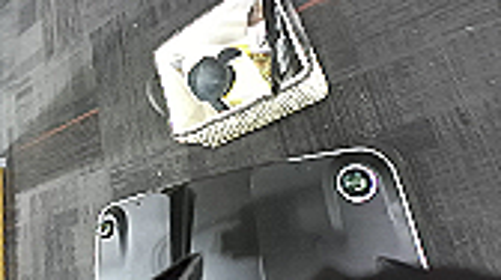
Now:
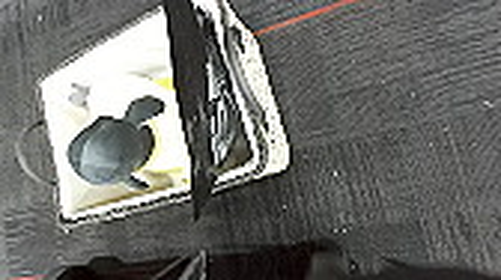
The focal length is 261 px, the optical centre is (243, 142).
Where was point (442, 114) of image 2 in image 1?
[437, 41]
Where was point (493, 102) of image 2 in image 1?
[473, 27]
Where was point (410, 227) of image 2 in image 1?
[421, 124]
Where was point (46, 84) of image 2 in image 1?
[158, 53]
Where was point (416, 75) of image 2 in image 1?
[415, 18]
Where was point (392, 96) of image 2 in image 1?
[399, 35]
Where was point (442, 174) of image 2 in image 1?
[442, 82]
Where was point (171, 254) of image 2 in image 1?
[241, 176]
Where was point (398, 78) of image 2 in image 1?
[402, 23]
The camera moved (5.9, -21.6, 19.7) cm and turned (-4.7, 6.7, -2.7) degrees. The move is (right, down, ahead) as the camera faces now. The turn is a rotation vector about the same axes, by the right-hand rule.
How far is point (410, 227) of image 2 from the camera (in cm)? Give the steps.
Match in image 1: (421, 124)
Lens distortion: small
Corrected for the turn = (421, 124) rotated by (4.7, -6.7, 2.7) degrees = (382, 112)
Shift in y = 112 - 227 = -115 px
Pixels from centre = 112 - 142 = -30 px
Depth = (focal length · move down - pixels from centre · move ahead) / shift = (261 · (-21.6) - (-30) · 19.7) / (-115) = (-5637.6 - (-591)) / (-115) = -5046.6 / (-115) = 43.9 cm
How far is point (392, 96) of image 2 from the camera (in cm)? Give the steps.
Match in image 1: (399, 35)
Lens distortion: small
Corrected for the turn = (399, 35) rotated by (4.7, -6.7, 2.7) degrees = (370, 23)
Shift in y = 23 - 96 = -73 px
Pixels from centre = 23 - 142 = -119 px
Depth = (focal length · move down - pixels from centre · move ahead) / shift = (261 · (-21.6) - (-119) · 19.7) / (-73) = (-5637.6 - (-2344.3)) / (-73) = -3293.3 / (-73) = 45.1 cm
